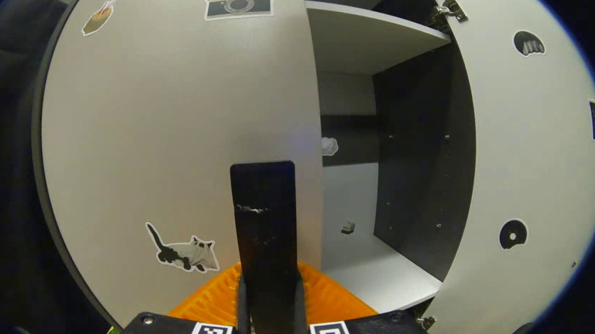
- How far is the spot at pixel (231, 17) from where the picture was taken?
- around 136mm
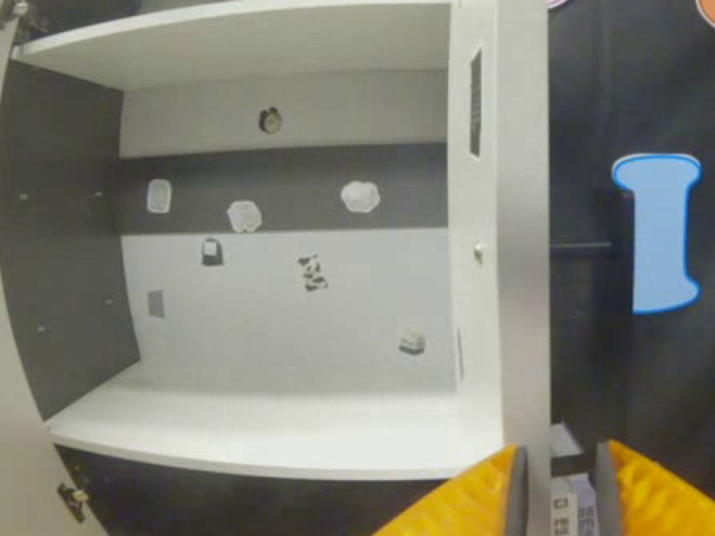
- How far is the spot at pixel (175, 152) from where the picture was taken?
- around 387mm
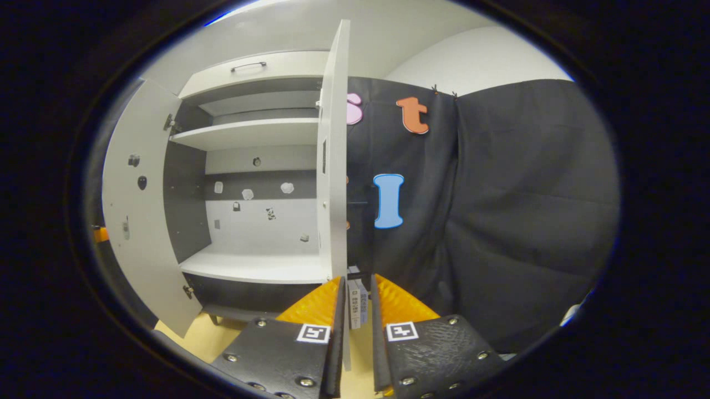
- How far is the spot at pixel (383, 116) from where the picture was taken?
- around 488mm
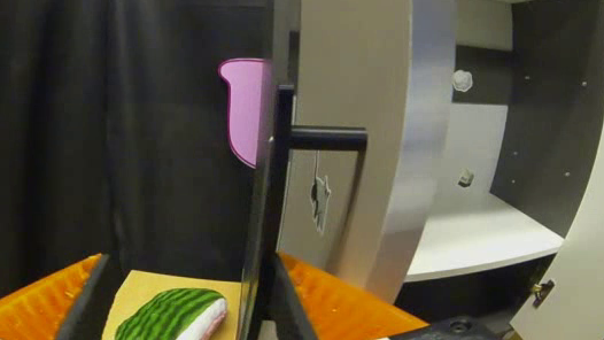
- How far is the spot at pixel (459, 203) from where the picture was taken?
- around 688mm
